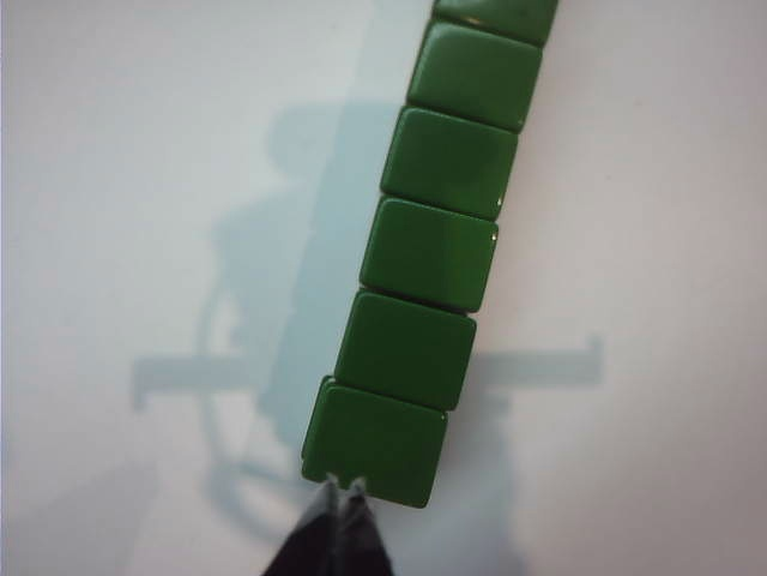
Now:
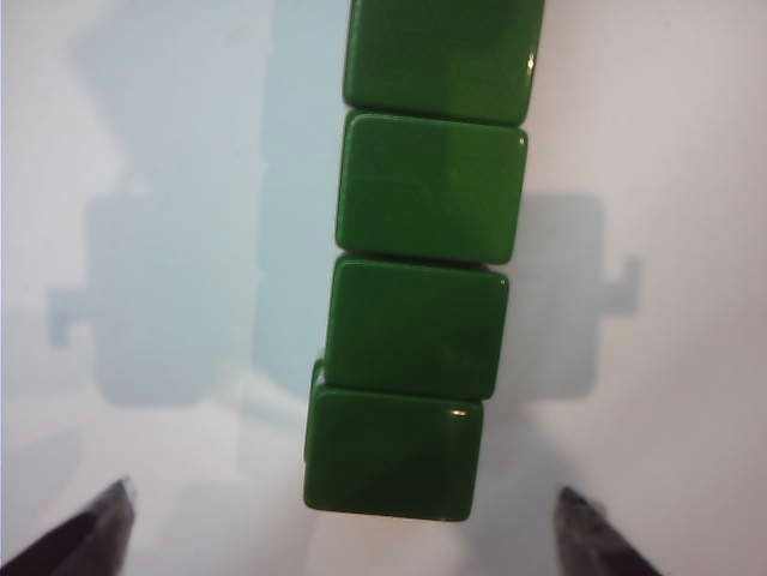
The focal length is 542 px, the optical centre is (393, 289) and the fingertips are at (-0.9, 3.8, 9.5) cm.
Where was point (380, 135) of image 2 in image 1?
[401, 212]
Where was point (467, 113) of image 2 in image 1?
[460, 208]
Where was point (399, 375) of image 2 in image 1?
[389, 381]
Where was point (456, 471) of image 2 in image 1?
[421, 463]
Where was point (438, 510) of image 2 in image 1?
[406, 493]
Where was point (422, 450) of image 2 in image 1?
[398, 443]
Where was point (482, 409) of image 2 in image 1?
[446, 419]
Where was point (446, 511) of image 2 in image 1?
[412, 495]
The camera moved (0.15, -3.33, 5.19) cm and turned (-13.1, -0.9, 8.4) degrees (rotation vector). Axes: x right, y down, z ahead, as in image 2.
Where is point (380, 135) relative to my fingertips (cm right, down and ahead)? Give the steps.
In image 1: (401, 212)
Lens distortion: small
Without the rotation = (401, 212) rotated by (13.1, 0.9, -8.4) degrees = (389, 78)
Shift in y = 78 - 135 = -57 px
Pixels from centre = 78 - 289 = -211 px
Depth = (focal length * move down - pixels from centre * move ahead) / shift = (542 * (-3.33) - (-211) * 5.19) / (-57) = (-1804.86 - (-1095.09)) / (-57) = -709.77 / (-57) = 12.5 cm
Right of the camera = (x - centre x) * depth / focal length = (380 - 393) * 12.5 / 542 = -0.3 cm
Down from the camera = (y - centre y) * depth / focal length = (135 - 289) * 12.5 / 542 = -3.6 cm
From the fingertips = (right, down, depth) - fingertips = (-0.3, -3.6, 12.5) - (-0.9, 3.8, 9.5) = (0.6, -7.4, 3.0) cm
Would the fingertips close on that exact spot? no
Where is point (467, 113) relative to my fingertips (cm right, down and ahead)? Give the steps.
In image 1: (460, 208)
Lens distortion: small
Without the rotation = (460, 208) rotated by (13.1, 0.9, -8.4) degrees = (450, 64)
Shift in y = 64 - 113 = -49 px
Pixels from centre = 64 - 289 = -225 px
Depth = (focal length * move down - pixels from centre * move ahead) / shift = (542 * (-3.33) - (-225) * 5.19) / (-49) = (-1804.86 - (-1167.75)) / (-49) = -637.11 / (-49) = 13.0 cm
Right of the camera = (x - centre x) * depth / focal length = (467 - 393) * 13.0 / 542 = 1.8 cm
Down from the camera = (y - centre y) * depth / focal length = (113 - 289) * 13.0 / 542 = -4.2 cm
From the fingertips = (right, down, depth) - fingertips = (1.8, -4.2, 13.0) - (-0.9, 3.8, 9.5) = (2.7, -8.0, 3.5) cm
Would the fingertips close on that exact spot? no
